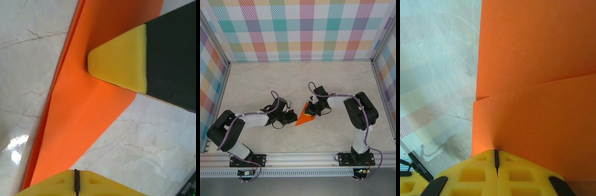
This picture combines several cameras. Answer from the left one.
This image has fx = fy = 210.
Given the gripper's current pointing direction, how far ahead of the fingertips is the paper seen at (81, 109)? 52 mm
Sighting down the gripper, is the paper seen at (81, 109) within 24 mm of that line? Yes
